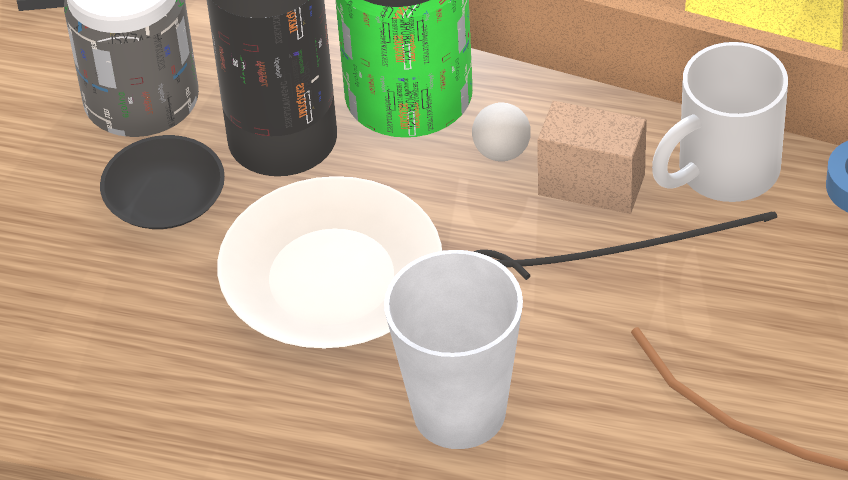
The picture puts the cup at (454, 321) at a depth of 166 centimetres.
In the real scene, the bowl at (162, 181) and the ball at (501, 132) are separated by 23 centimetres, point to point.
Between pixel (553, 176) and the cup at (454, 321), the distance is 16 centimetres.
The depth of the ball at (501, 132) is 179 centimetres.
